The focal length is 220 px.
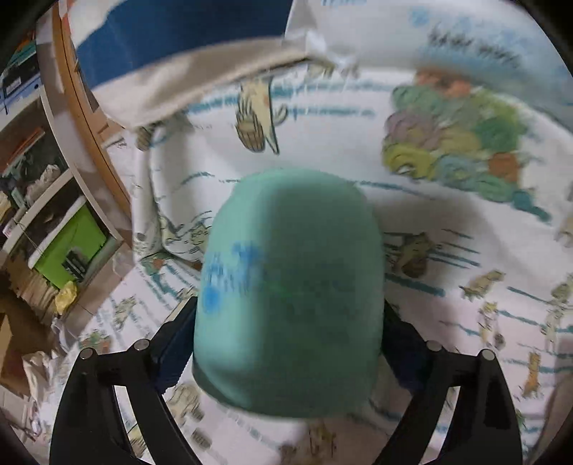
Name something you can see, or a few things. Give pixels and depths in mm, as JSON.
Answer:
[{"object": "mint-green cup", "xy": [290, 293], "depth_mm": 72}]

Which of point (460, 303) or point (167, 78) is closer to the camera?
point (167, 78)

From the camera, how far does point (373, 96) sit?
70 mm

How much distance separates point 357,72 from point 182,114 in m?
0.114

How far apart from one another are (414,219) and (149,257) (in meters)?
0.276

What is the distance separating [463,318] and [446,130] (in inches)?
5.34

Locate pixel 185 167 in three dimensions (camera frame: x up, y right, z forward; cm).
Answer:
(5.8, -8.0, 15.7)

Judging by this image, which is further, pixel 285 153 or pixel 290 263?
pixel 285 153

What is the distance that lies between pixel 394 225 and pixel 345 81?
8.1 cm

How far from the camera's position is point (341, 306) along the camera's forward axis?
73 millimetres

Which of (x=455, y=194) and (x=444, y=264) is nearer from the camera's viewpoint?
(x=455, y=194)

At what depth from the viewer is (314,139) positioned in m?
0.096

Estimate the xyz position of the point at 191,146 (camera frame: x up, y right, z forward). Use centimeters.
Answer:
(6.9, -7.0, 14.3)

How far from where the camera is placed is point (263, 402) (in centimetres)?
6.2

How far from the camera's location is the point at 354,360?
6.9 centimetres

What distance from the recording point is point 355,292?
0.251 ft

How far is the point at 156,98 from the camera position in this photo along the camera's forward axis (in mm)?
107

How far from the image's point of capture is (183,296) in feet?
0.618
